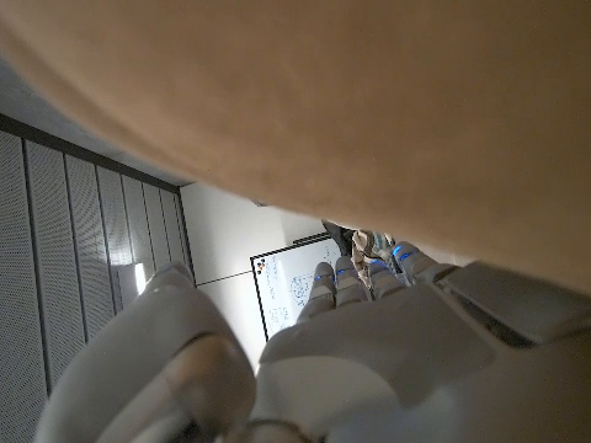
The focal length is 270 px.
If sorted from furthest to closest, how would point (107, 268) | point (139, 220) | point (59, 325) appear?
point (139, 220)
point (107, 268)
point (59, 325)

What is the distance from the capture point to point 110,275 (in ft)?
5.452

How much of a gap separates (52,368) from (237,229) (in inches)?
58.01

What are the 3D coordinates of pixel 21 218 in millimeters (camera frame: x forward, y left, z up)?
(1295, 1297, 11)

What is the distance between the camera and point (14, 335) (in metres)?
1.149

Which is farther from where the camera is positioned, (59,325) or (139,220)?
(139,220)

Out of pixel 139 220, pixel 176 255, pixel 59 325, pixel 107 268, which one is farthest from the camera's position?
pixel 176 255

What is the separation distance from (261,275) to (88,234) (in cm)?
110.6

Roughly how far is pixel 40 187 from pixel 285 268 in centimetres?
146.2

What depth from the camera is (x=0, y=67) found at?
1.124 metres

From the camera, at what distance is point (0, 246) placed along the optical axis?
1.193m

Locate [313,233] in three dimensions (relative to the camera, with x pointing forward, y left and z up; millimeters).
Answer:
(2355, -155, -97)

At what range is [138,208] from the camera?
6.616 feet

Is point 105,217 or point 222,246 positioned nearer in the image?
point 105,217

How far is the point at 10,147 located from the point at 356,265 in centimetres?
175.8

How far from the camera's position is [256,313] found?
234.8 centimetres

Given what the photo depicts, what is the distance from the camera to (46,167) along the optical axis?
4.825ft

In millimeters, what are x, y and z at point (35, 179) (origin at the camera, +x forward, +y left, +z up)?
(1401, 1325, 196)

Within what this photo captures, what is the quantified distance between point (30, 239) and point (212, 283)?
1.319 m

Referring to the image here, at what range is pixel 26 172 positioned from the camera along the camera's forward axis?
137.3 centimetres

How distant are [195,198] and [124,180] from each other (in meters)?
0.662

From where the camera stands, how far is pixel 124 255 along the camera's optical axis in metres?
1.804
